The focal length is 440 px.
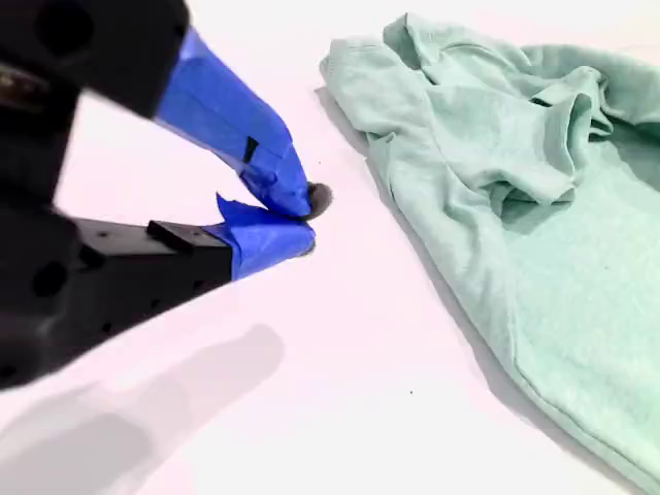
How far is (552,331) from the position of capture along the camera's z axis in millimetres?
143

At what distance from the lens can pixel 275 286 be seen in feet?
0.530

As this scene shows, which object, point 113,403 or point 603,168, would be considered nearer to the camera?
point 113,403

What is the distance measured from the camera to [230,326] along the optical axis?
0.488 ft

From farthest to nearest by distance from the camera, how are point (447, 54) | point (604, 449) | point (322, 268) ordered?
point (447, 54) → point (322, 268) → point (604, 449)

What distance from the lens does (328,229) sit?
0.610ft

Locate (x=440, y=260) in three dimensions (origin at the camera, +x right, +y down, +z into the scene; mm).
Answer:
(33, 9, 165)

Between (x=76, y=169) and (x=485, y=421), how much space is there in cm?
21.2

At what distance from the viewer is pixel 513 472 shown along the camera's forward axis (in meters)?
0.115

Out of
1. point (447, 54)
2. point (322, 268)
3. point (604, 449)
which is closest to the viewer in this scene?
point (604, 449)

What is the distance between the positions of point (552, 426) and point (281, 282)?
9.8 centimetres

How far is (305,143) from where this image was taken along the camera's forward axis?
23.9cm

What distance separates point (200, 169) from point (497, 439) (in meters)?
0.179

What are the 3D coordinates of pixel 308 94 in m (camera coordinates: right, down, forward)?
(-0.028, -0.101, 0.283)

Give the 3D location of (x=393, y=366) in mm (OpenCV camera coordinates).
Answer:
(12, 44, 137)

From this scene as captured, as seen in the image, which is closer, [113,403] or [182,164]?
[113,403]

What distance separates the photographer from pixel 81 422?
125 mm

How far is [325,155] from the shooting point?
23.1 cm

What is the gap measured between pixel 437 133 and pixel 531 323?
114mm

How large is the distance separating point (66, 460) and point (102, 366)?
0.028 metres

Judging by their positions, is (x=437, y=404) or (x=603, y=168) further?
(x=603, y=168)

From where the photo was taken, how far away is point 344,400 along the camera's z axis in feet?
0.423

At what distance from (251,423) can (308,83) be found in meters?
0.241
